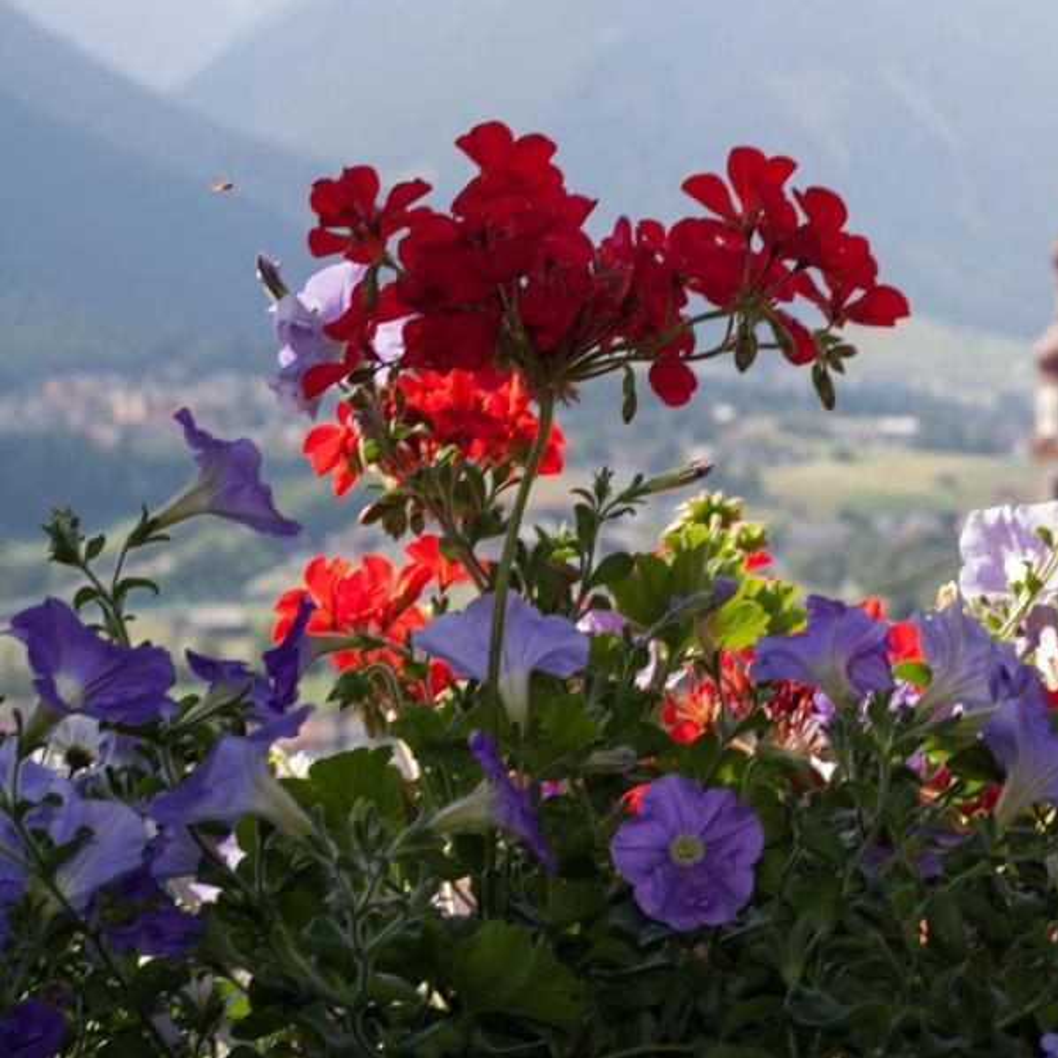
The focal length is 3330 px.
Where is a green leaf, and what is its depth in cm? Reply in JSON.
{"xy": [513, 977], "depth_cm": 118.8}
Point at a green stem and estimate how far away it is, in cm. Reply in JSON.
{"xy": [515, 528], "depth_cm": 134.8}
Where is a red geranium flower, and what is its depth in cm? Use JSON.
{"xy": [360, 214], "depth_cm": 131.0}
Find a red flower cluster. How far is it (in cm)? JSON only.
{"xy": [582, 285], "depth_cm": 131.1}
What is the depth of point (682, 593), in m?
1.407
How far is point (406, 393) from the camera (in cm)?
153.1
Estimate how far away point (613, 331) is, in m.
1.321
